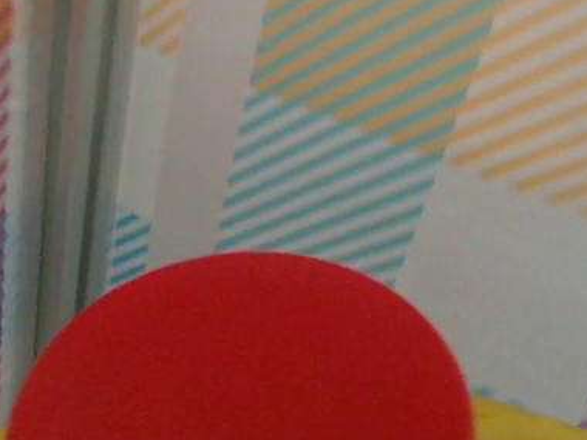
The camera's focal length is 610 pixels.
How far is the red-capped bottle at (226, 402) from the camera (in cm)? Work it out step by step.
Actual size: about 4.0 cm
Edge pixels: (16, 402), (470, 402)
Size in pixels = 470 - 16 = 454 px
Distance = focal length * actual size / size in pixels = 610 * 4.0 / 454 = 5.4 cm
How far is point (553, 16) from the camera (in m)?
0.20
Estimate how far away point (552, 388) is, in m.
0.24
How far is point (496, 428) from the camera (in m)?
0.07
